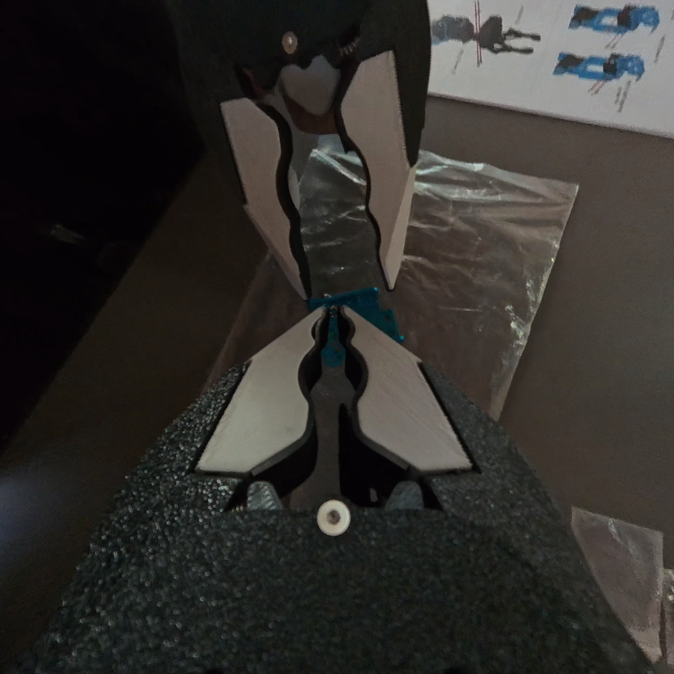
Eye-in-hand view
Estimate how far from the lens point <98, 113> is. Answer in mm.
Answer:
approx. 164 mm
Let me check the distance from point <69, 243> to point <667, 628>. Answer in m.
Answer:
approx. 0.384 m
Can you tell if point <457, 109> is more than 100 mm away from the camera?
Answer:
yes
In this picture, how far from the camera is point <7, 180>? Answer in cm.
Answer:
approx. 14.4 cm
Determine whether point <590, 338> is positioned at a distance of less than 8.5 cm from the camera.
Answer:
no
